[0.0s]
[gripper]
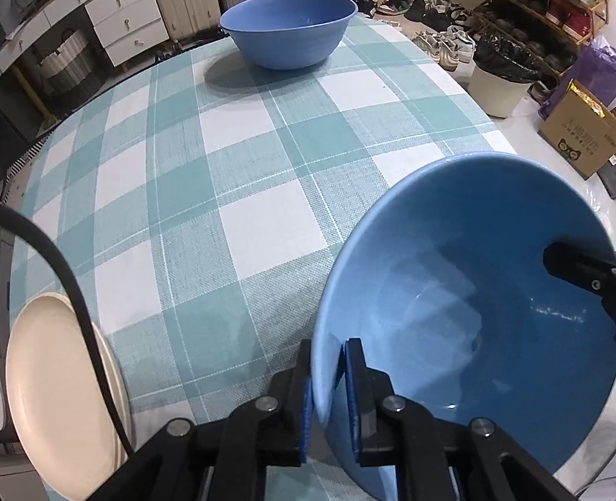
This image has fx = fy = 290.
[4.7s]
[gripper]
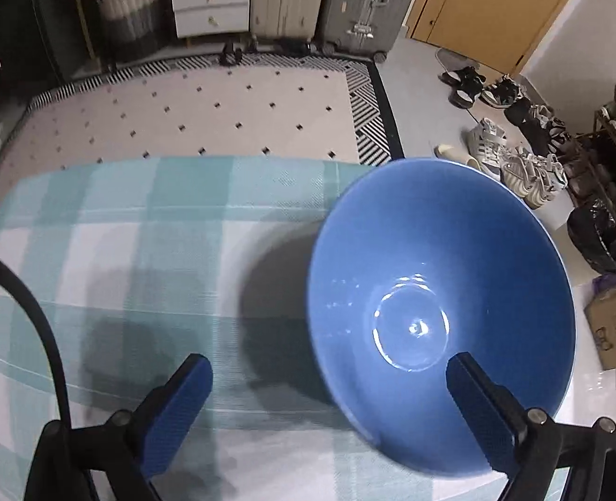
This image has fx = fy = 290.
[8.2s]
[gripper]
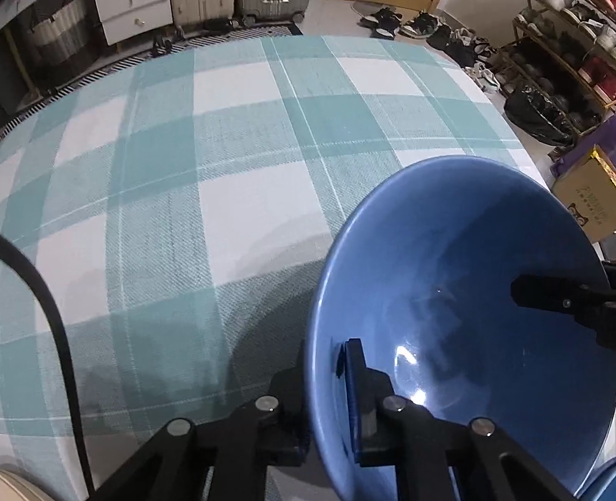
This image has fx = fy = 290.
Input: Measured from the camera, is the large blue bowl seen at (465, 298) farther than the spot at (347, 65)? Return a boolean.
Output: False
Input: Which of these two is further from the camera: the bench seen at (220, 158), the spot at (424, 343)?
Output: The bench seen at (220, 158).
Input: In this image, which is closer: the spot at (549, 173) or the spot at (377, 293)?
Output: The spot at (377, 293).
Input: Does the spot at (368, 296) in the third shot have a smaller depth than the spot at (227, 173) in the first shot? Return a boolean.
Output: True
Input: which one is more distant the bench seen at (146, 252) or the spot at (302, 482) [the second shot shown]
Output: The bench seen at (146, 252).
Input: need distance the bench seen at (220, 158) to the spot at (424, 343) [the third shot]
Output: Approx. 18.2 cm.
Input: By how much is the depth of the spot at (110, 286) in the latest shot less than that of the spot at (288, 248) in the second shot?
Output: 5.7 cm.
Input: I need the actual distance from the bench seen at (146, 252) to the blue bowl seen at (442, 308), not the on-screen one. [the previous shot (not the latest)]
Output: Approx. 22.3 cm.
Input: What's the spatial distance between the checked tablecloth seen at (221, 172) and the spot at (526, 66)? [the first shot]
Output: Approx. 116.1 cm.
